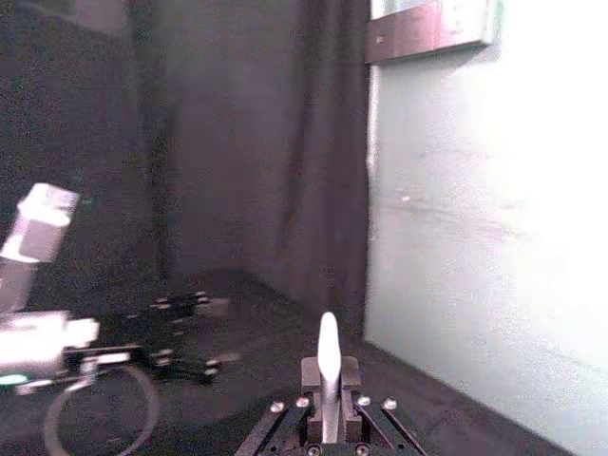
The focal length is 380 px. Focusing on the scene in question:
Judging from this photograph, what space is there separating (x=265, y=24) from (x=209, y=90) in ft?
0.58

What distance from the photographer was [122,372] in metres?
0.49

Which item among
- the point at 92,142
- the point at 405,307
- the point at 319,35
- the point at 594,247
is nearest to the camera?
the point at 594,247

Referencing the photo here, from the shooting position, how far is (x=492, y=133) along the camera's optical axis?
67.0 cm

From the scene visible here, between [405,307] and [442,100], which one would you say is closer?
[442,100]

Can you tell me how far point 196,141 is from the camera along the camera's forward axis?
762mm

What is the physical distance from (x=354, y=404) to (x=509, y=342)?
0.69 m

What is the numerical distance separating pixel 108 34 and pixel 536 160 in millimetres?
762

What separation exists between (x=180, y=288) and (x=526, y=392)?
696 mm

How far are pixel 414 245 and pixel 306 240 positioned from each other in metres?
0.25

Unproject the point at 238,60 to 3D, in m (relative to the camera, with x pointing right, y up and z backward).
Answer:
(-0.130, 0.339, -0.750)

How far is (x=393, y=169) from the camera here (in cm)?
84.8

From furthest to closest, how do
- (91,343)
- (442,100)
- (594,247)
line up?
(442,100) > (594,247) > (91,343)

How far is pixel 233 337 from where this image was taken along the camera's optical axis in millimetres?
579

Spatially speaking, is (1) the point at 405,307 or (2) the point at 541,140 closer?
(2) the point at 541,140

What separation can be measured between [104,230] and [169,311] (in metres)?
0.42

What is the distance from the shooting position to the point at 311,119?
0.84 meters

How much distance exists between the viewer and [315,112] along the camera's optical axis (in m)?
0.84

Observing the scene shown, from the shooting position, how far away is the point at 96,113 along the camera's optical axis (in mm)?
666

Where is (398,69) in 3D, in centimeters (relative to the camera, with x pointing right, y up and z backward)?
(20.4, 34.1, -79.8)

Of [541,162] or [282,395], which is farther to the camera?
[541,162]

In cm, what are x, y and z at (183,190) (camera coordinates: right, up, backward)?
(-25.0, 8.0, -78.0)

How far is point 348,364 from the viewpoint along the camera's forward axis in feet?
0.49
